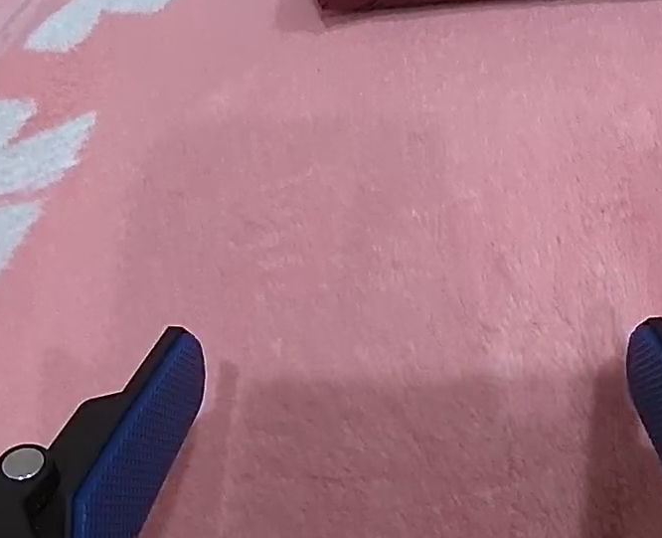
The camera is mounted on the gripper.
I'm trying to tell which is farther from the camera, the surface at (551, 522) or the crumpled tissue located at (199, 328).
I'd need a view that shows the crumpled tissue, and this one doesn't.
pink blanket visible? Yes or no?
Yes.
